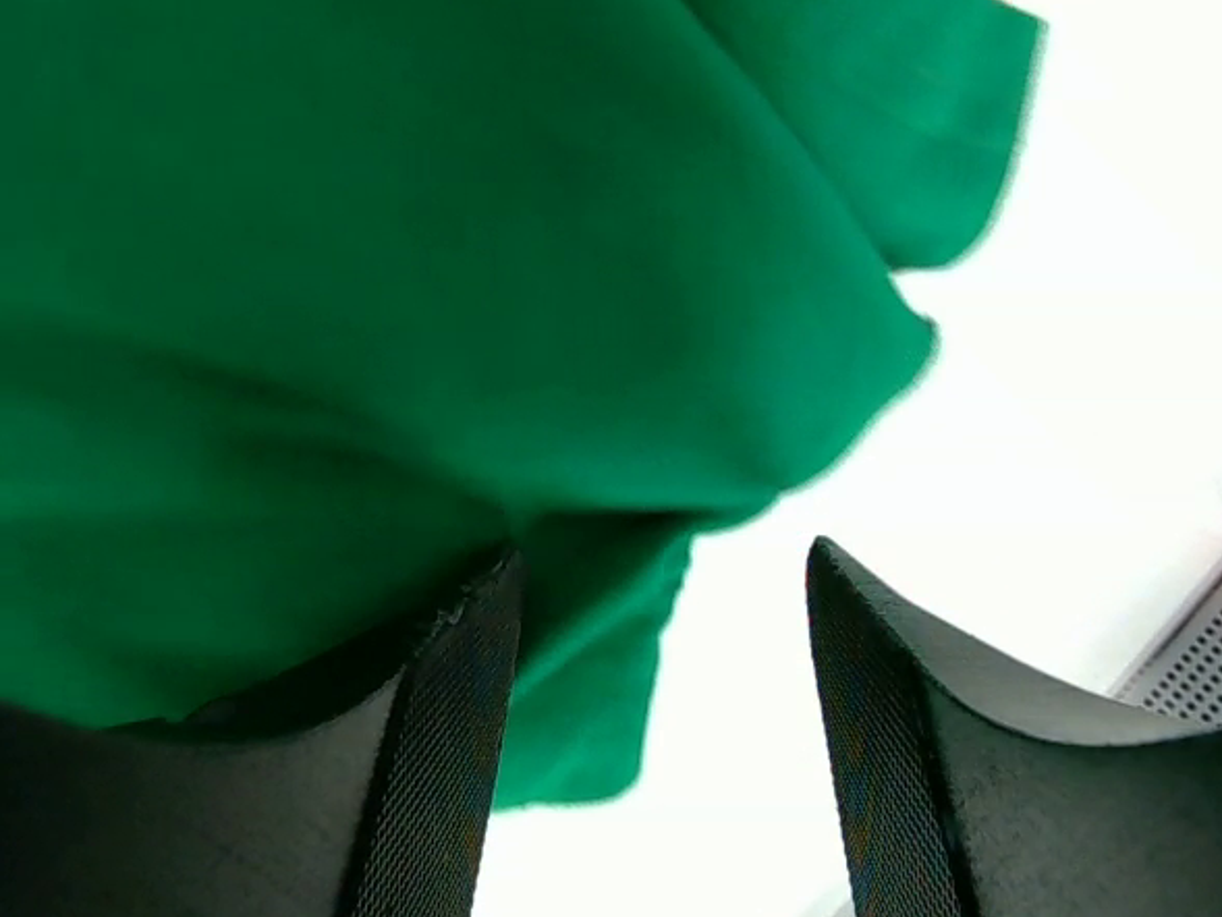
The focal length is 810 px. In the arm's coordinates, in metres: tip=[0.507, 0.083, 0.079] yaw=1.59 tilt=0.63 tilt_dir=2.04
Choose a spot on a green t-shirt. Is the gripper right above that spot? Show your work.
Green t-shirt: at (411, 260)
Where the gripper would land: (649, 538)
Offset right in the picture ≈ -0.034 m
Offset up in the picture ≈ 0.065 m
Picture right, in the arm's axes = (cos(yaw), sin(yaw)) = (cos(1.59), sin(1.59)) = (-0.019, 1.000)
Picture up, in the arm's axes = (-sin(yaw), cos(yaw)) = (-1.000, -0.019)
Move = offset right × picture right + offset up × picture up = -0.034 × (-0.019, 1.000) + 0.065 × (-1.000, -0.019) = (-0.064, -0.035) m
Target = tip + move = (0.507, 0.083) + (-0.064, -0.035) = (0.443, 0.048) m
Length of the move = √((-0.064)² + (-0.035)²) = 0.073 m
Lined up (within 0.02 m)? 0.073 ≥ 0.02, so no
